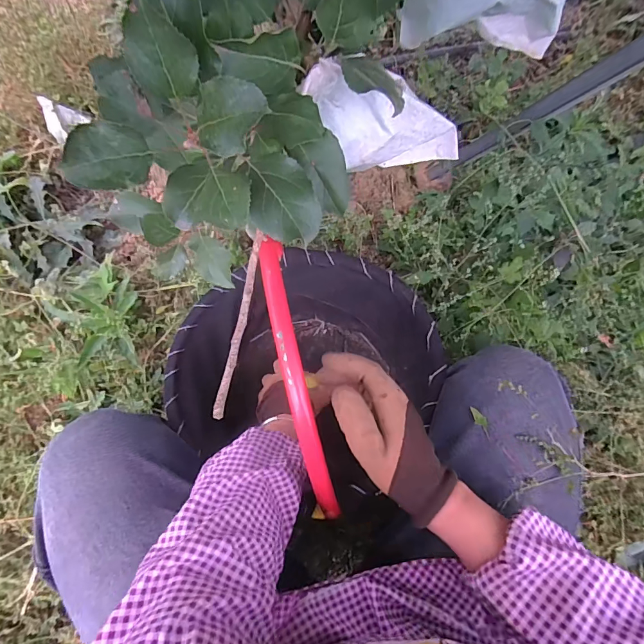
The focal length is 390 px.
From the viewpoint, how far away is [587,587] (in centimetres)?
29.6

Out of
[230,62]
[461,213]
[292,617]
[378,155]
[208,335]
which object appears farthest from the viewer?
[461,213]

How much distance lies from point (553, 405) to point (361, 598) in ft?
0.980

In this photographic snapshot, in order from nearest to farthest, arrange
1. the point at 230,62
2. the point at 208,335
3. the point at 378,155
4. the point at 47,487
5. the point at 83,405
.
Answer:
the point at 230,62 → the point at 378,155 → the point at 47,487 → the point at 208,335 → the point at 83,405

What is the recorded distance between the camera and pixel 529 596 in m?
0.302

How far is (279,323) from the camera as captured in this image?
0.358 m

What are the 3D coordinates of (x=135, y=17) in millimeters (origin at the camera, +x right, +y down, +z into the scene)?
(-89, -146, 185)

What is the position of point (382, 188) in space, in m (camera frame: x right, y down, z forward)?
(0.129, -0.287, 0.831)

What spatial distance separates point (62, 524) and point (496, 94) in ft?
3.720

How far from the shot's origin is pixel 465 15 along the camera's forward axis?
284 mm

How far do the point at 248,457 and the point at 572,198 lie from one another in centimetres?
80.3

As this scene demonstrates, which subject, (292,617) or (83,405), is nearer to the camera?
(292,617)

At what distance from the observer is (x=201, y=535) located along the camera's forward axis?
0.308m

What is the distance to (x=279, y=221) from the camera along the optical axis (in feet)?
0.767

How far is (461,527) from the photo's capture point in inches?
13.16

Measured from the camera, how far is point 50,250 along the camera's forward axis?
2.568ft

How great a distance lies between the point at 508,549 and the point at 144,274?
0.716 m

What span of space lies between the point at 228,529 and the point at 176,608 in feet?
0.245

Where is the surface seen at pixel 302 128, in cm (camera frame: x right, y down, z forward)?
(-1.2, -12.1, 24.1)

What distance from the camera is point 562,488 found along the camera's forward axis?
410 mm

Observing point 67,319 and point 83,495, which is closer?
point 83,495

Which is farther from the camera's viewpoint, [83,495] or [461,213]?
[461,213]

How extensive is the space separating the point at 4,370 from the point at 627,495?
1072 millimetres
